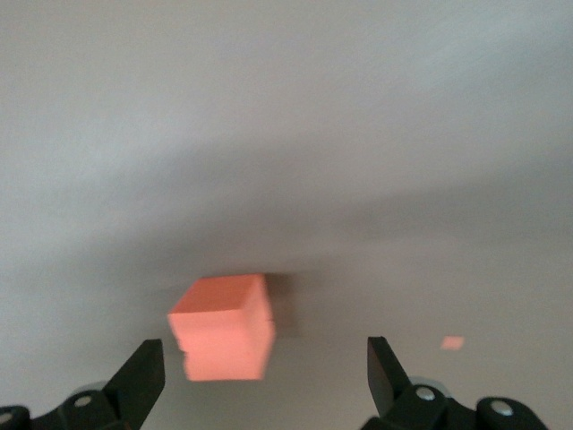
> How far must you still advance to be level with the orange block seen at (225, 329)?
0.077 m
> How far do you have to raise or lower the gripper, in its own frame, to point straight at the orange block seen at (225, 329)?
0.029 m down
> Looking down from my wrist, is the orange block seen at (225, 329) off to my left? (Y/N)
Y
